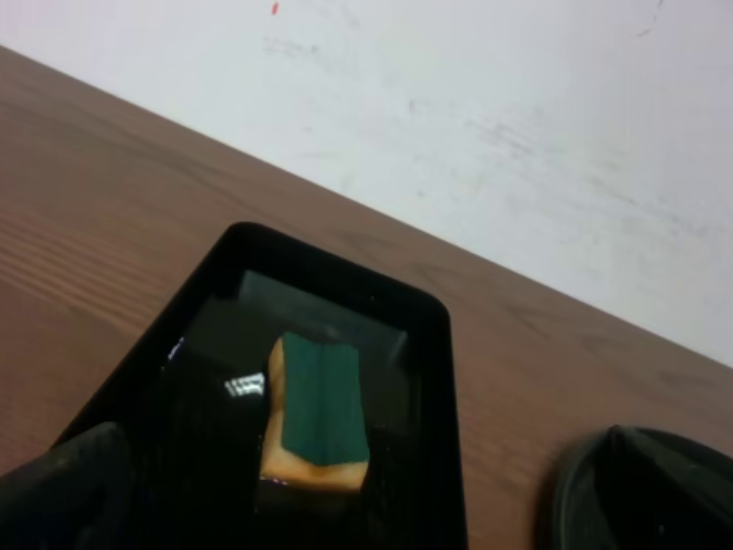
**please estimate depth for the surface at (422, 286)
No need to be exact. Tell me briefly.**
About 20 in.

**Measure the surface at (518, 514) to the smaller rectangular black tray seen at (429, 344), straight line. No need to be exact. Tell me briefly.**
Roughly 5 in.

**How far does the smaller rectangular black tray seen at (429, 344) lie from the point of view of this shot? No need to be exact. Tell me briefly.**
Somewhere near 16 in.

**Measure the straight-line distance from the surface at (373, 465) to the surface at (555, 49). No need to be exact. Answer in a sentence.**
The distance is about 17 in.

